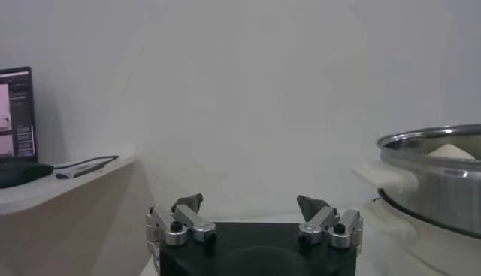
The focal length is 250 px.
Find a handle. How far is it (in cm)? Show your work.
Location: (389, 178)
Endpoints: (356, 168), (417, 188)
Apparent size = √((417 - 356)² + (188 - 168)²) = 64 px
Real size ≈ 7.5 cm
Depth = focal length · real size / apparent size = 250 · 7.5 / 64 = 29.3 cm
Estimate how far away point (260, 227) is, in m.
0.168
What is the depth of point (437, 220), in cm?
26.0
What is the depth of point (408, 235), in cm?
29.3
